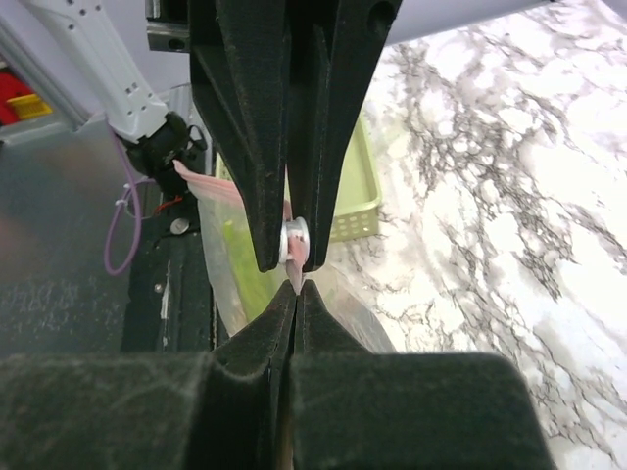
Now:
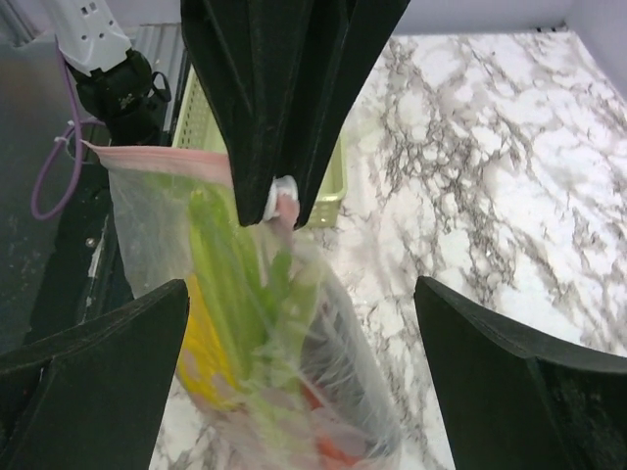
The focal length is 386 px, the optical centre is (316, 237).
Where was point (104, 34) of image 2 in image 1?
[145, 106]
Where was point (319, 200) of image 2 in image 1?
[357, 211]
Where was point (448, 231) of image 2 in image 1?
[492, 218]
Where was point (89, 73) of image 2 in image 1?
[137, 141]
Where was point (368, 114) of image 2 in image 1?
[392, 120]
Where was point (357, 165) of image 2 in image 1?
[389, 171]
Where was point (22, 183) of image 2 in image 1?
[94, 246]
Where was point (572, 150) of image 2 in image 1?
[612, 110]
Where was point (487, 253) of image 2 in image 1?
[538, 232]
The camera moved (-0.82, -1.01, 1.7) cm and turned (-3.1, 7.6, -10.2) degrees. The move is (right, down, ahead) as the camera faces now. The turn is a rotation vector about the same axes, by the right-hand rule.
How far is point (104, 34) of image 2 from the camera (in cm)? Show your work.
In image 1: (145, 106)
Lens distortion: small
Corrected for the turn = (145, 106) rotated by (3.1, -7.6, 10.2) degrees = (106, 36)
Parallax in x = 106 − 104 = 2 px, too small to triangulate
Depth ≈ 42.5 cm
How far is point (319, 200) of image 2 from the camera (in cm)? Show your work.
In image 1: (357, 211)
Lens distortion: small
Corrected for the turn = (357, 211) rotated by (3.1, -7.6, 10.2) degrees = (312, 193)
Parallax in x = 312 − 319 = -7 px, too small to triangulate
Depth ≈ 43.3 cm
